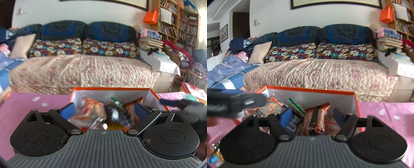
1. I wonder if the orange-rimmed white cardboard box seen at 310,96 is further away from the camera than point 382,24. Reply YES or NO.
NO
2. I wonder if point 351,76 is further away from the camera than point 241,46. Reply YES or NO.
NO
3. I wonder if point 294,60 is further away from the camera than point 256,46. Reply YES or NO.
NO
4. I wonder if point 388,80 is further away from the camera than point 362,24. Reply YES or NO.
NO
